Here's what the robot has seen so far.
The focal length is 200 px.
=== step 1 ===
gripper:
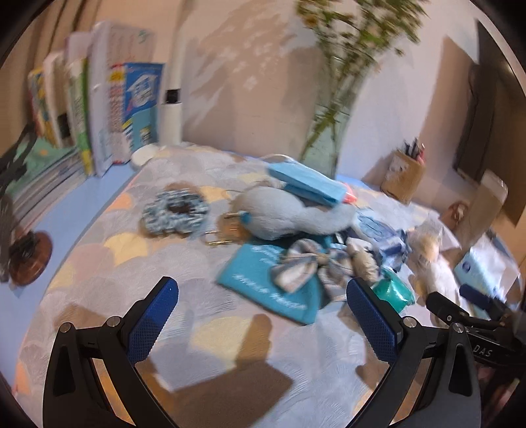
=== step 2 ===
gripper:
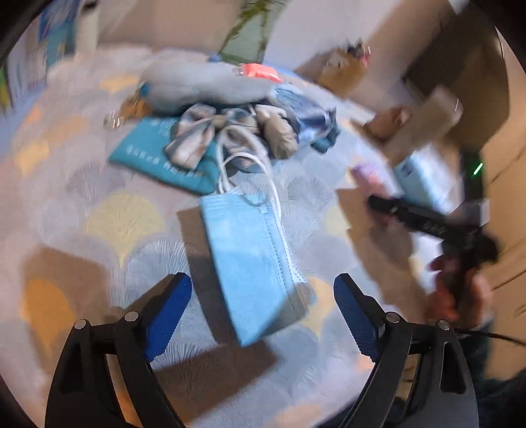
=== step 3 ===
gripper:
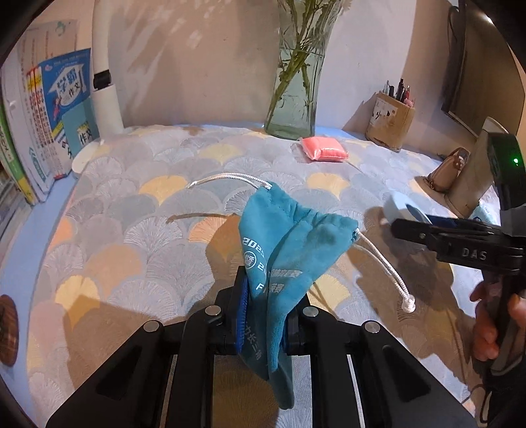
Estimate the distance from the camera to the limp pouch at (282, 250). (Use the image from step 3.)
11.8 centimeters.

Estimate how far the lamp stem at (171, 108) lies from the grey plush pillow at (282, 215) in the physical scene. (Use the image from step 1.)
32.7 centimeters.

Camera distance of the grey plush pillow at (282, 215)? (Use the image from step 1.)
18.7 centimeters.

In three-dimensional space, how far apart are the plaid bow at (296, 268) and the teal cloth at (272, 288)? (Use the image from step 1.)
2.6 centimeters.

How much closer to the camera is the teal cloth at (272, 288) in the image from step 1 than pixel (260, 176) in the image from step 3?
5.7 centimeters.

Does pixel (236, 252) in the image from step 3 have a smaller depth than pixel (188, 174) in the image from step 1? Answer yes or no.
Yes.

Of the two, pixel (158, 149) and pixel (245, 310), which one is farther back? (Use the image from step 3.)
Pixel (158, 149).

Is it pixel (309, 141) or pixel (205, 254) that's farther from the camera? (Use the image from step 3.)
Pixel (309, 141).

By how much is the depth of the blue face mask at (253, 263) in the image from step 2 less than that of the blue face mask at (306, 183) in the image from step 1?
8.9 centimeters.

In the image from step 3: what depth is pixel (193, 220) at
17.1 centimeters.

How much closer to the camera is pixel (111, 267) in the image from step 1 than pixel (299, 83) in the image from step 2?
18.3 centimeters.

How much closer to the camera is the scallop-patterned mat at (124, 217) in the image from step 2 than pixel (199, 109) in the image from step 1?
28.3 centimeters.

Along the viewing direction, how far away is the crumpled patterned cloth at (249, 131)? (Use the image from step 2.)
14.5 centimeters.

